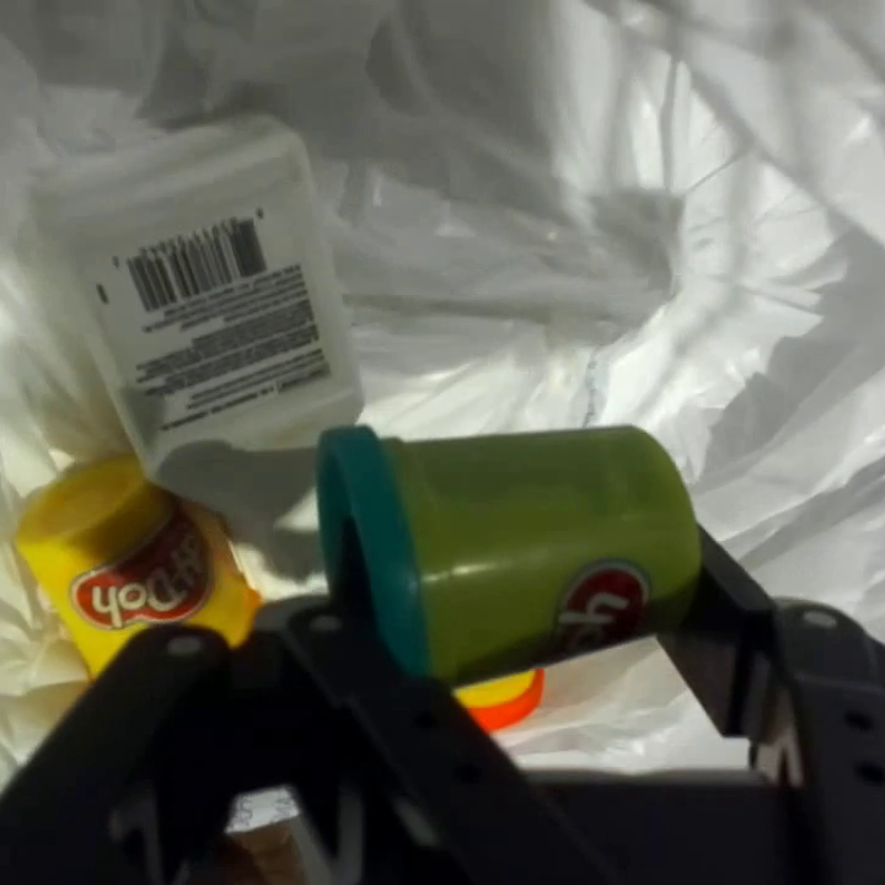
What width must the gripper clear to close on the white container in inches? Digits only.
2.1
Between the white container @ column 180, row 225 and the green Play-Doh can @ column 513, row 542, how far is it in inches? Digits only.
4.1
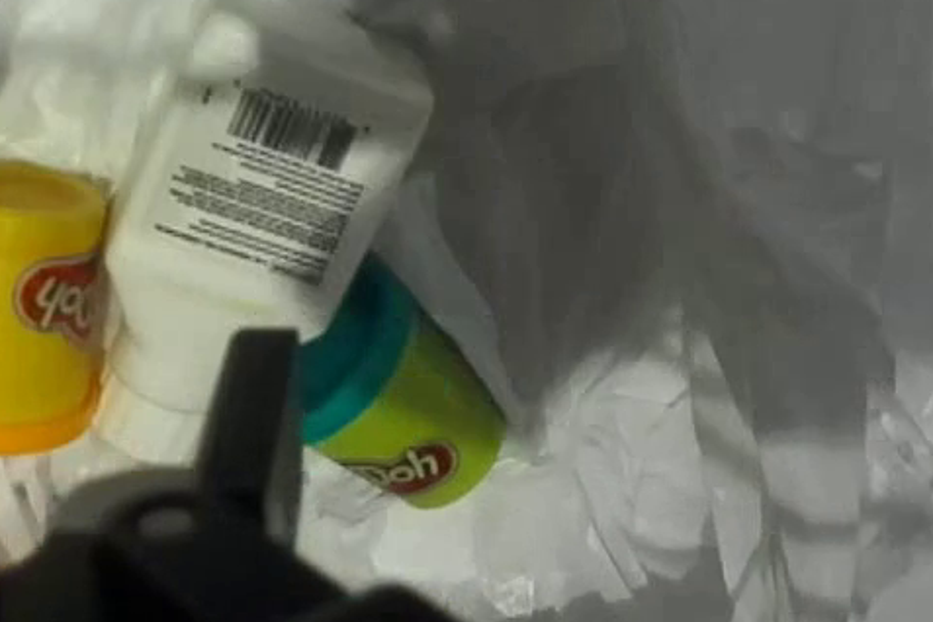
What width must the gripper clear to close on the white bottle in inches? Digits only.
2.2
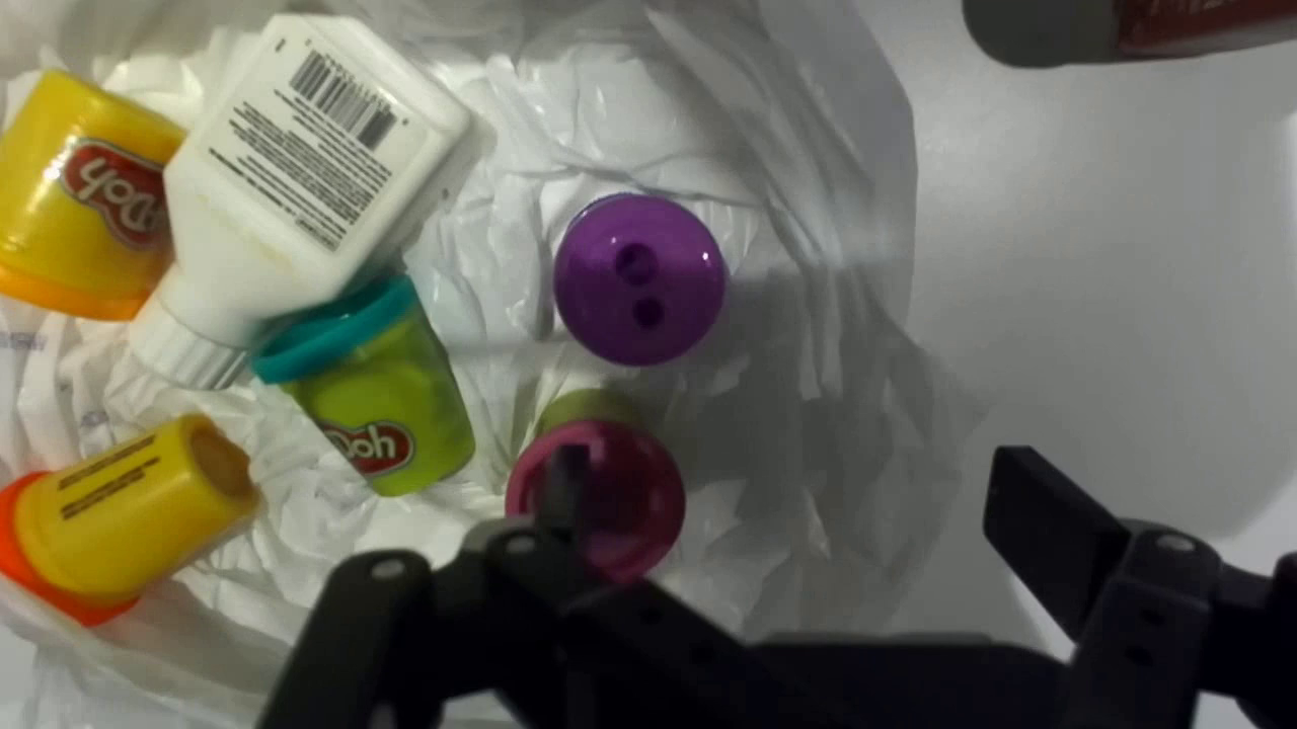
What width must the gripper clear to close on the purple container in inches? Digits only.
1.8
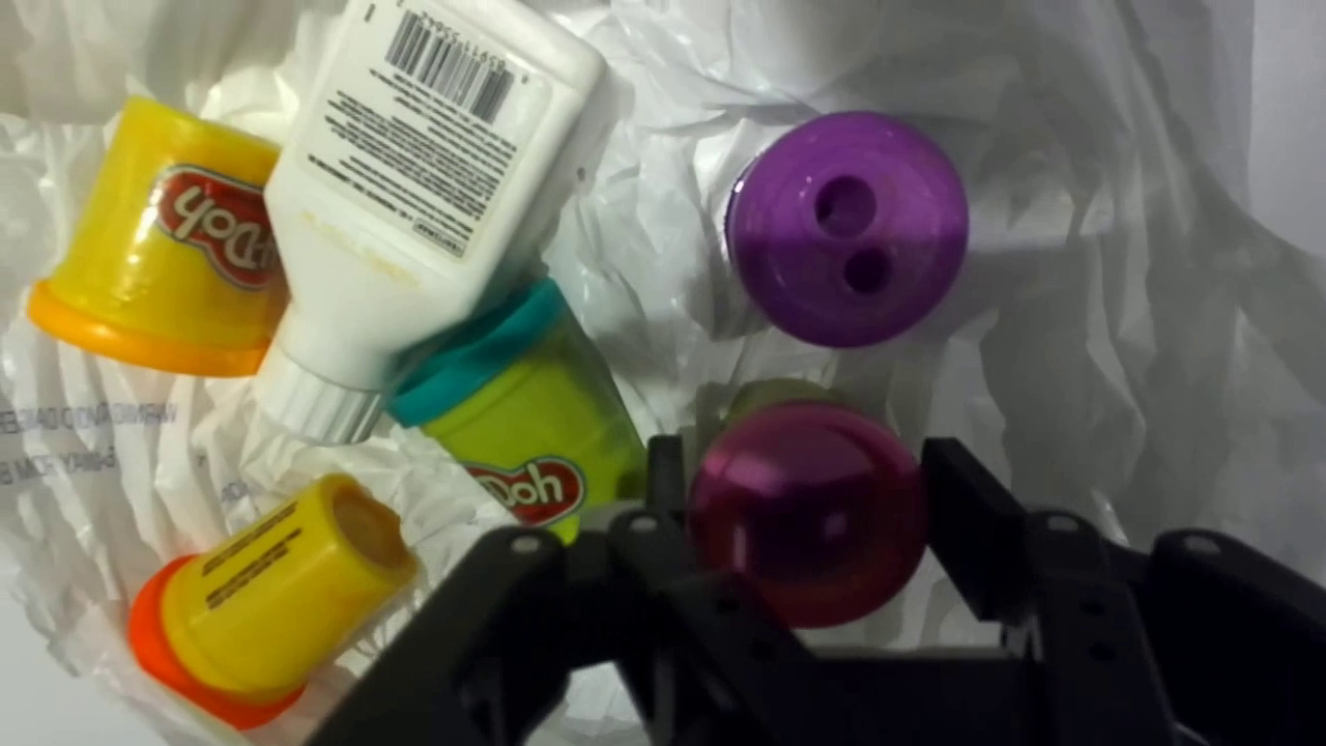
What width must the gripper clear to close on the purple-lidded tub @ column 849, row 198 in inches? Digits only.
1.8
